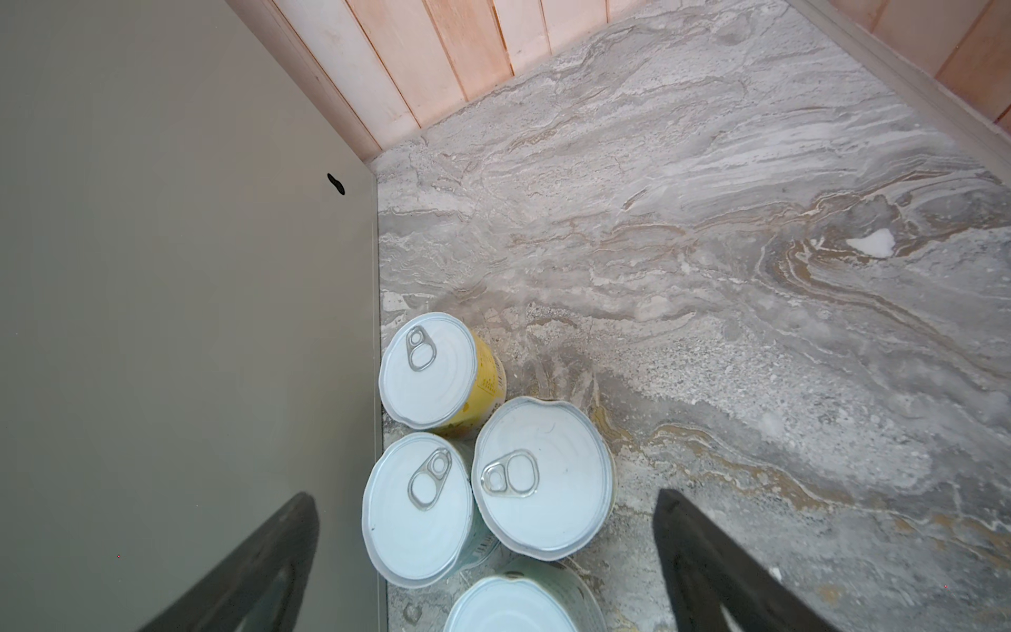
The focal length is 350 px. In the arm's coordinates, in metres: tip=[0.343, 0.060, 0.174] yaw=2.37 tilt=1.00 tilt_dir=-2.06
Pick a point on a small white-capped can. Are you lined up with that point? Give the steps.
Small white-capped can: pixel (542, 475)
Going straight down, the gripper lands at: (560, 507)
Error right in the image ≈ -0.008 m
Error up in the image ≈ 0.014 m
Image right, in the arm's axes = (cos(yaw), sin(yaw)) = (cos(2.37), sin(2.37)) = (-0.717, 0.697)
Image up, in the arm's axes = (-sin(yaw), cos(yaw)) = (-0.697, -0.717)
Move = error right · image right + error up · image up = -0.008 · (-0.717, 0.697) + 0.014 · (-0.697, -0.717) = (-0.004, -0.016) m
New position = tip + move = (0.343, 0.060) + (-0.004, -0.016) = (0.339, 0.044) m
Length of the move = √((-0.004)² + (-0.016)²) = 0.016 m
Lined up (within 0.02 m)? 0.016 < 0.02, so yes
